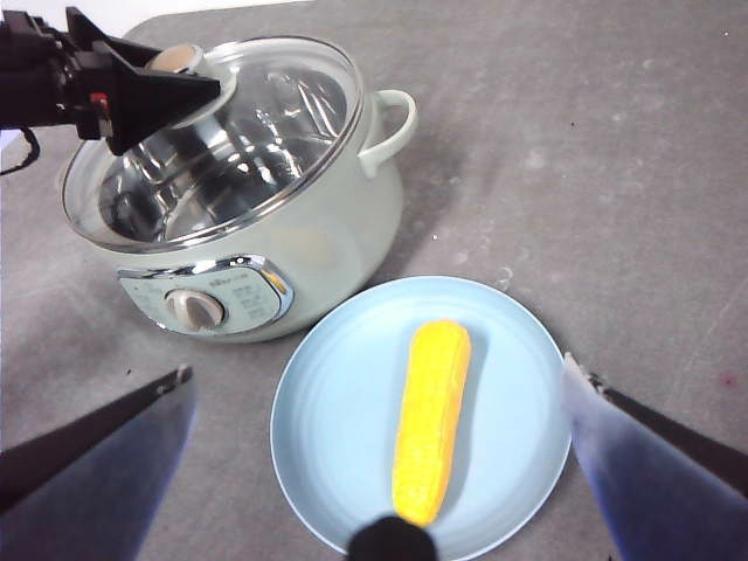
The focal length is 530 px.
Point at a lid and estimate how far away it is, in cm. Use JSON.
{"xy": [203, 178], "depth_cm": 49.6}
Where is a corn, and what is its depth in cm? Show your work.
Position in the image: (440, 345)
Endpoints: (413, 522), (445, 320)
Span in the image = sqrt((445 - 413)**2 + (522 - 320)**2) = 205 px
Actual span ~ 12.7 cm
Distance = focal length * actual span / span in the image = 530 * 12.7 / 205 = 32.8 cm
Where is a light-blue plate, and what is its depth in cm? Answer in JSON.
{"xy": [336, 408], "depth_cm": 37.8}
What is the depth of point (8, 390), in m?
0.48
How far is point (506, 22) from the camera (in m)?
0.64
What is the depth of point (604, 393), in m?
0.12
